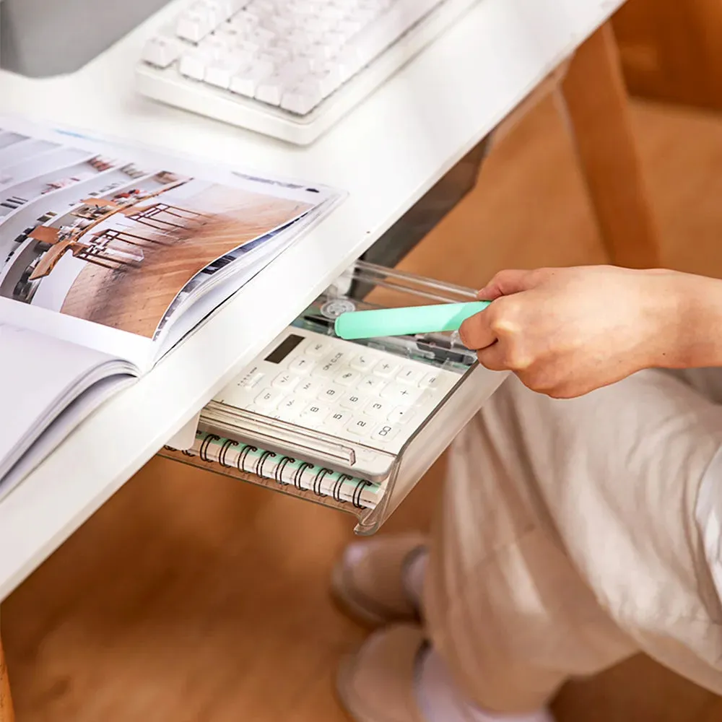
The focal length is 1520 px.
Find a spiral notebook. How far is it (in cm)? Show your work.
Position in the image: (281, 470)
Edge pixels: (167, 446), (381, 496)
Size in the image = √((381 − 167)² + (496 − 446)²) = 220 px
Physical size ≈ 12.8 cm
Depth = focal length × physical size ÷ size in the image = 1520 × 12.8 ÷ 220 = 88.4 cm
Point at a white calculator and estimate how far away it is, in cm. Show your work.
Position in the image: (341, 390)
Edge pixels: (237, 377), (439, 401)
Size in the image = √((439 − 237)² + (401 − 377)²) = 203 px
Physical size ≈ 12.4 cm
Depth = focal length × physical size ÷ size in the image = 1520 × 12.4 ÷ 203 = 92.8 cm
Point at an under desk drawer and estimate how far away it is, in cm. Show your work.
Position in the image: (346, 403)
Edge pixels: (164, 455), (464, 348)
Size in the image = √((464 − 164)² + (455 − 348)²) = 319 px
Physical size ≈ 19.1 cm
Depth = focal length × physical size ÷ size in the image = 1520 × 19.1 ÷ 319 = 91.0 cm
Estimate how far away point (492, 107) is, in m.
1.058
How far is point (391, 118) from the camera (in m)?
1.057
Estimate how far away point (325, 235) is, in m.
0.950
